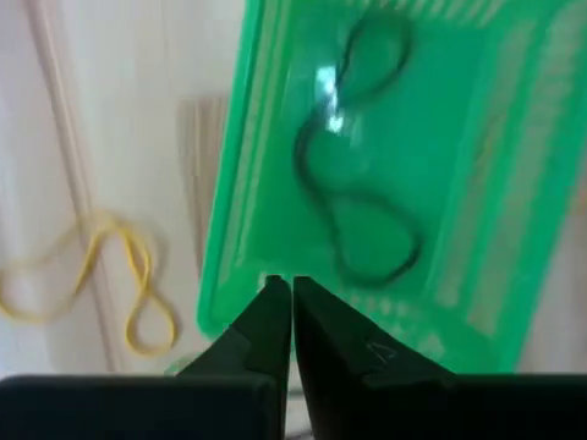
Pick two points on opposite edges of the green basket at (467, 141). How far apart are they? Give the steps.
True size ≈ 16.0 cm
Opposite edges: (225, 140), (571, 189)
Size in pixels = √((571 - 225)² + (189 - 140)²) = 349 px
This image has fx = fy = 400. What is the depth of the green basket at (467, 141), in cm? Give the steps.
Depth = focal length · true size / size in pixels = 400 · 16.0 / 349 = 18.3 cm
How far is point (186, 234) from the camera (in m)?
0.193
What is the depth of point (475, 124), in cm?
17.6
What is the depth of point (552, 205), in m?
0.180
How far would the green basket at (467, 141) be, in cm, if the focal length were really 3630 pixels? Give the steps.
Depth = focal length · true size / size in pixels = 3630 · 16.0 / 349 = 166.4 cm
